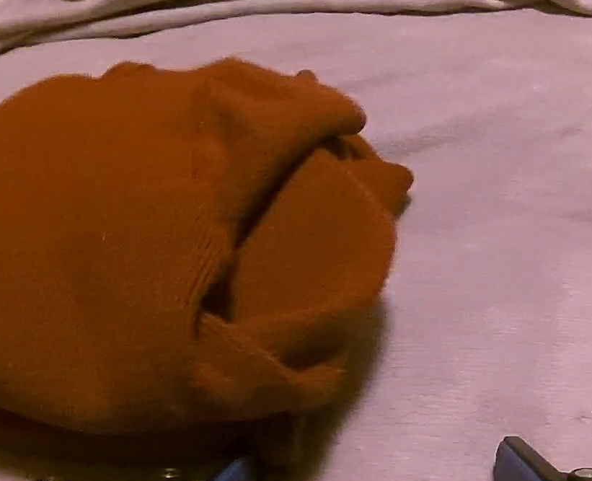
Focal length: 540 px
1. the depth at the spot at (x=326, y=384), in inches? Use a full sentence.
Along the camera's viewing axis, the spot at (x=326, y=384) is 5.4 in out.
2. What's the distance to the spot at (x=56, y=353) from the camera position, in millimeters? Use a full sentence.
The spot at (x=56, y=353) is at a depth of 142 mm.
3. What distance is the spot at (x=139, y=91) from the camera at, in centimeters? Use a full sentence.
The depth of the spot at (x=139, y=91) is 27.1 cm.
